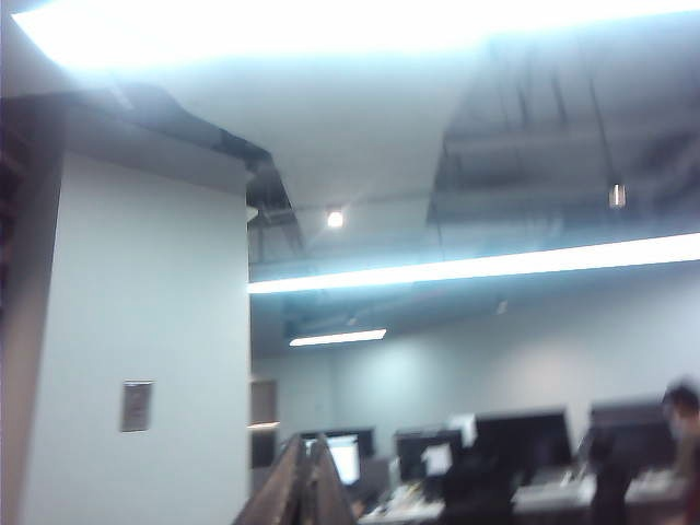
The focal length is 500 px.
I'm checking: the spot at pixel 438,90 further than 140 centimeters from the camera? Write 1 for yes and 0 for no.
1
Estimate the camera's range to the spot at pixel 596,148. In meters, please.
2.934 meters
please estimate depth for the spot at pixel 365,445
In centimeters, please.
383.8 centimeters
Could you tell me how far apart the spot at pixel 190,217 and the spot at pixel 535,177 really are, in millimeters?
2163 millimeters
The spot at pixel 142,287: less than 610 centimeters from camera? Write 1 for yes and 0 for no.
1
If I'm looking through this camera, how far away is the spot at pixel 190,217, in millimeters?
2719 millimeters
